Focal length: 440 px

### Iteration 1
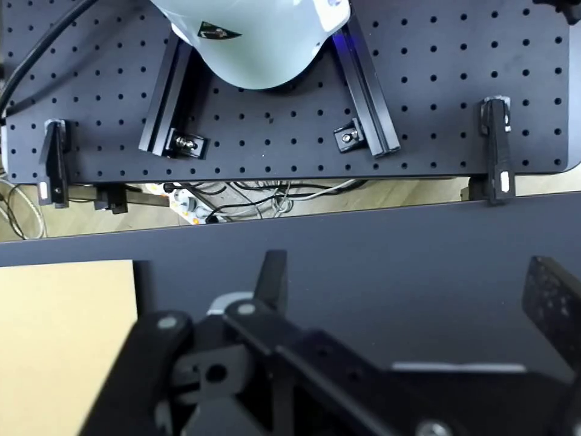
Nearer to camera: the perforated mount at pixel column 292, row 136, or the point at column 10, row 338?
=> the perforated mount at pixel column 292, row 136
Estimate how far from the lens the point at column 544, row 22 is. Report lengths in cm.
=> roughly 42.8 cm
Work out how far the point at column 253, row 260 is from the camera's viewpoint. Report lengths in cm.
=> roughly 51.7 cm

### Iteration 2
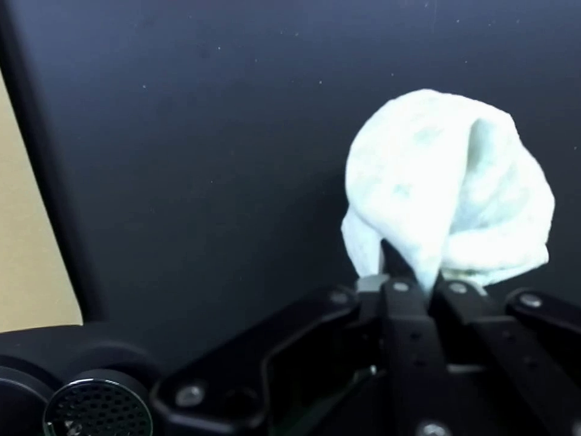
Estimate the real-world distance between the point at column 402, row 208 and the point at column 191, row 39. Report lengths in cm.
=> roughly 26.9 cm
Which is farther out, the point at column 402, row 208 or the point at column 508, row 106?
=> the point at column 508, row 106
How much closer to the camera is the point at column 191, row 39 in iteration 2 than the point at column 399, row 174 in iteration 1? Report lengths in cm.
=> 12.2 cm
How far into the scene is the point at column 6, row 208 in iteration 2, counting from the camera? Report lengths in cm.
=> roughly 37.2 cm
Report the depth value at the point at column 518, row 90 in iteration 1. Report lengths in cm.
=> roughly 43.6 cm
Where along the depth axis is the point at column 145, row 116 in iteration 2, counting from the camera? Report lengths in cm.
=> roughly 36.0 cm
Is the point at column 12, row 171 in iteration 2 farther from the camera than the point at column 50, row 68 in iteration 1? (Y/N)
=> N
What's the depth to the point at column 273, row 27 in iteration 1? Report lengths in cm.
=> roughly 38.9 cm
